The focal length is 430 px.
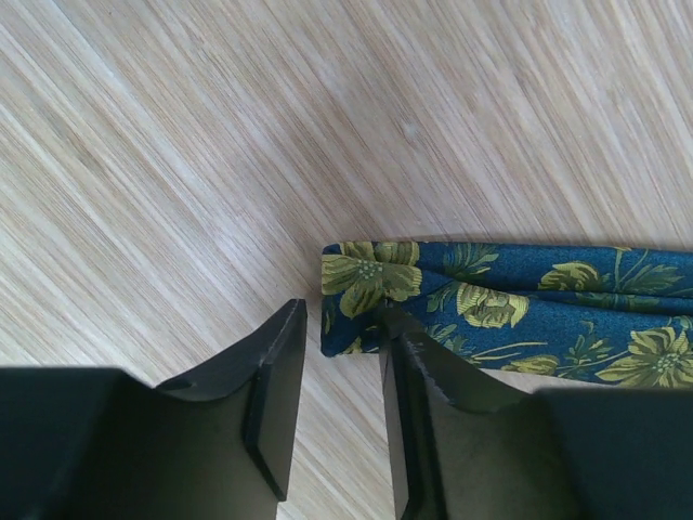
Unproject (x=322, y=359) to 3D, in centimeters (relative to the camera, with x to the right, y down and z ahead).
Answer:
(-1.0, 3.8, 16.2)

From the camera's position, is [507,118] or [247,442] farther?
[507,118]

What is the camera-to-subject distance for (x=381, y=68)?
5.27 inches

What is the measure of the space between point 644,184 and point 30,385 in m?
0.176

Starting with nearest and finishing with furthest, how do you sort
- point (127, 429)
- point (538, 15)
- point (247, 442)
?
point (127, 429), point (247, 442), point (538, 15)

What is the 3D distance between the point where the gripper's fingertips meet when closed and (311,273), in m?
0.017

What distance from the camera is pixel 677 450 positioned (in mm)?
32

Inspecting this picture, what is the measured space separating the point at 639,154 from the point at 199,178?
0.492 feet

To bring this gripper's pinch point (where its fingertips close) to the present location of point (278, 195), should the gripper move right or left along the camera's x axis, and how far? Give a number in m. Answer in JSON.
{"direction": "left", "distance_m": 0.021}

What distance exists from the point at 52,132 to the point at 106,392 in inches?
5.45

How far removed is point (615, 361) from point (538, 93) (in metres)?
0.098

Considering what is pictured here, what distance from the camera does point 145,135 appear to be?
137 millimetres

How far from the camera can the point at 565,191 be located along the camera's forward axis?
14.7 centimetres

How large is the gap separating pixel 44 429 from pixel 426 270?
12.4cm

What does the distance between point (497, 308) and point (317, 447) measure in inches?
3.63

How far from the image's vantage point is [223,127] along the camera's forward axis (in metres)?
0.137

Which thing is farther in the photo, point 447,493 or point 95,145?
point 95,145

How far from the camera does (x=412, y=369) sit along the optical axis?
90mm

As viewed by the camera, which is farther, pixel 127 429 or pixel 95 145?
pixel 95 145

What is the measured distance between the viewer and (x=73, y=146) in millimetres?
138

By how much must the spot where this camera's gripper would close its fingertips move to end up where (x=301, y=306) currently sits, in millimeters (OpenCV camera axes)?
(-13, -3, -9)

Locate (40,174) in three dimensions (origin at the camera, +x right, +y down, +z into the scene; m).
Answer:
(-0.102, -0.028, 0.140)

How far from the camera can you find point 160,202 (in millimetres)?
143

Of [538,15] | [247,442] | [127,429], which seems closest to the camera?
[127,429]

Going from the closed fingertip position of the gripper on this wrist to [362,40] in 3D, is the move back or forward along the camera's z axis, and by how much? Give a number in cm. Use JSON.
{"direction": "back", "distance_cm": 1.8}

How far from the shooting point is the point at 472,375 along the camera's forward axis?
8.6 cm

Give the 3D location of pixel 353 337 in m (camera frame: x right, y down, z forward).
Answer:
(0.002, 0.027, 0.148)
